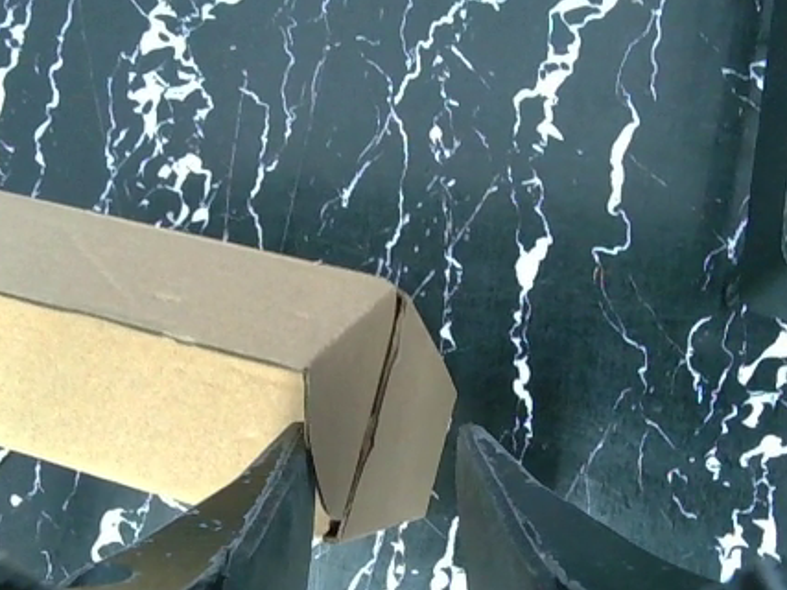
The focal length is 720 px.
- How far is the fingertip position from the paper box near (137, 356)?
- 6 centimeters
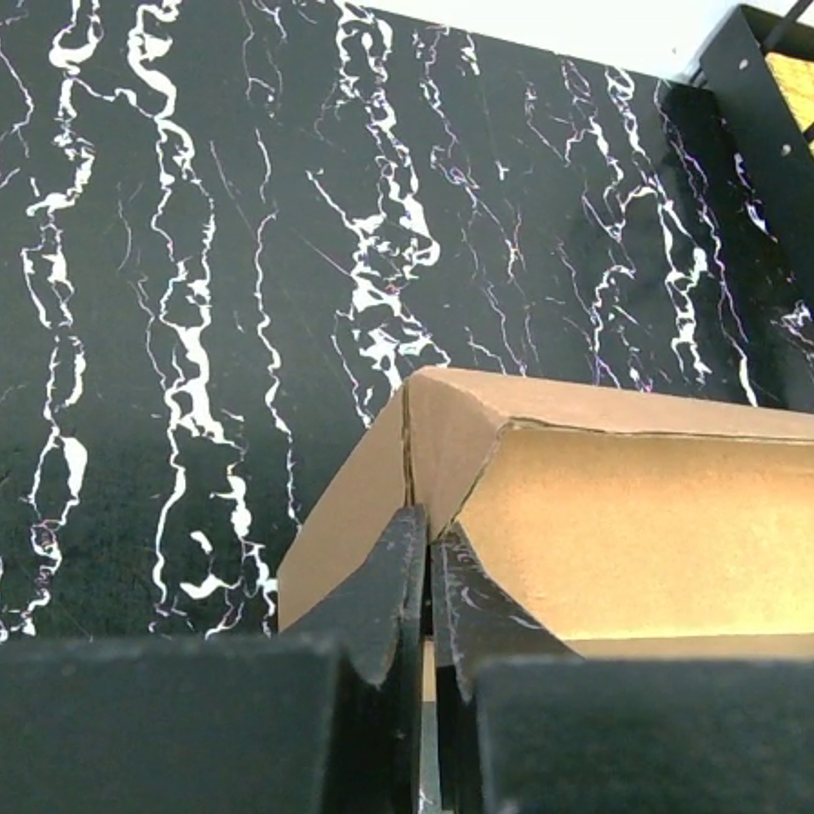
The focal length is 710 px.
- How far is the fingertip position from the paper box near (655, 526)?
- 6 centimeters
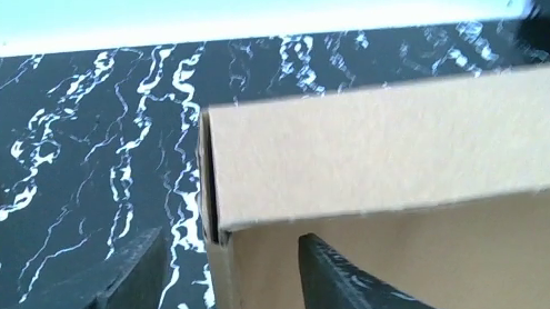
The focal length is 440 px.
- How far is the fingertip position from the paper box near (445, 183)?
- 7 centimeters
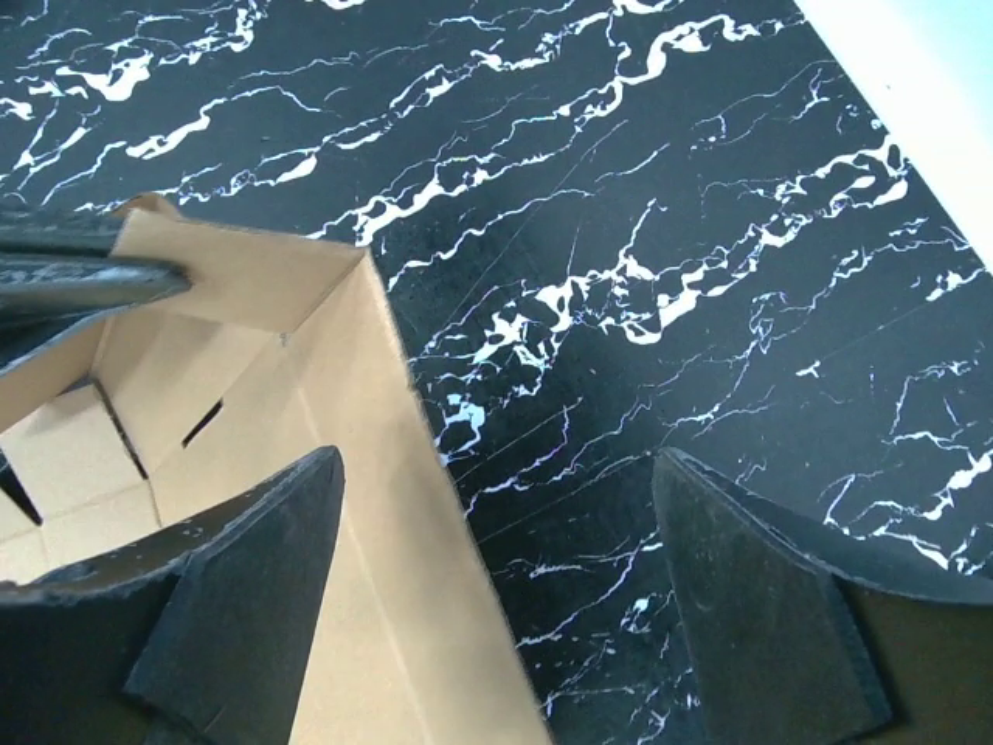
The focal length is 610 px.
- How far is the fingertip position from the paper box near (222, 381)?
- 14 centimeters
